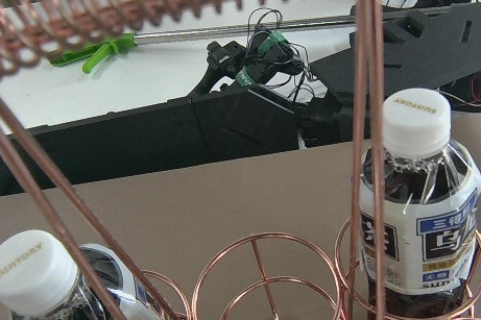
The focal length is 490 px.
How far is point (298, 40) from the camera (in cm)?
81.8
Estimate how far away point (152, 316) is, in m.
0.235
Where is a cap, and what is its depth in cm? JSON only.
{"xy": [30, 271], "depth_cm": 18.7}
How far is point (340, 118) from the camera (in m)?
0.520
